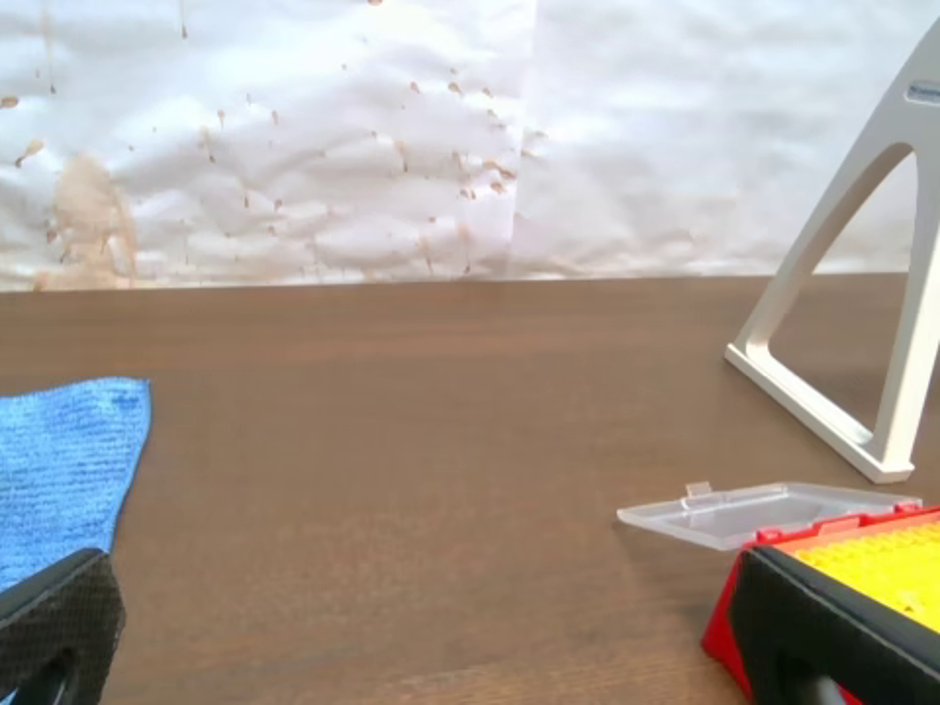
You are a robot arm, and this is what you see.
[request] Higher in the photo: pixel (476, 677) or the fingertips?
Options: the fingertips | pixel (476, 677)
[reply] the fingertips
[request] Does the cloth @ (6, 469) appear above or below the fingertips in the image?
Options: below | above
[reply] above
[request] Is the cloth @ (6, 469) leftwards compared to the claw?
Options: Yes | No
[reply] Yes
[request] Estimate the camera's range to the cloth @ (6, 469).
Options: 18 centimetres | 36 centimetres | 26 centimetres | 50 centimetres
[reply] 36 centimetres
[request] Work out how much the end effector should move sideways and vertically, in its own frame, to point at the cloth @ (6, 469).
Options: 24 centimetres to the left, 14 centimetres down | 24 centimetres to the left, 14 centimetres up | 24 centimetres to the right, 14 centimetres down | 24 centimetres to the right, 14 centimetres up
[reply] 24 centimetres to the left, 14 centimetres down
